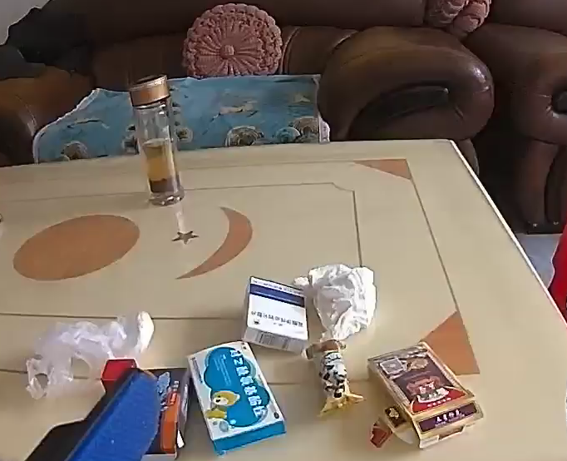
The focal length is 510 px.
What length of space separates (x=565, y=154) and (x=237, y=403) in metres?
1.38

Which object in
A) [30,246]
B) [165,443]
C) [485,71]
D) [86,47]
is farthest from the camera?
[86,47]

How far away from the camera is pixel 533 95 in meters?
1.31

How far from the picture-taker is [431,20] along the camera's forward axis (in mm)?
1840

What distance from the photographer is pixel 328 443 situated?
39.4 centimetres

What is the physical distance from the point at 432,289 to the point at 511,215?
1.13 m

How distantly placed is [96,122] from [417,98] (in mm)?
999

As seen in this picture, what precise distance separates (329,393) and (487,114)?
3.855 feet

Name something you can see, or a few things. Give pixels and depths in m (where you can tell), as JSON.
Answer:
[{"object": "white wad", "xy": [342, 299], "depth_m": 0.514}, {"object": "crumpled clear bag", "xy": [88, 349]}, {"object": "white-blue box", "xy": [275, 314], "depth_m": 0.506}, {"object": "cow-print wrapper", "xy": [332, 376], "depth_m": 0.423}, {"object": "light blue box", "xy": [233, 399], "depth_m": 0.420}, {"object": "gold card box", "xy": [425, 389], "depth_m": 0.402}]

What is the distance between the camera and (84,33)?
6.333 ft

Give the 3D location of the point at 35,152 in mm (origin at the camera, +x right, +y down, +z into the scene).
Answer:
(-834, -251, 1548)

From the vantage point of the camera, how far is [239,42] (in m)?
1.77

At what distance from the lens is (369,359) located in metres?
0.45

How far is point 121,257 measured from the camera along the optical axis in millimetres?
700

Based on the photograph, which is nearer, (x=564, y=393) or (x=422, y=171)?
(x=564, y=393)

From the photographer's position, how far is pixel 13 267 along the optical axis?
0.70 meters

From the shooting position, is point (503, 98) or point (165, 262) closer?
point (165, 262)

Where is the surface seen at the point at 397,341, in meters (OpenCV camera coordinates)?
(0.113, 0.112, 0.496)
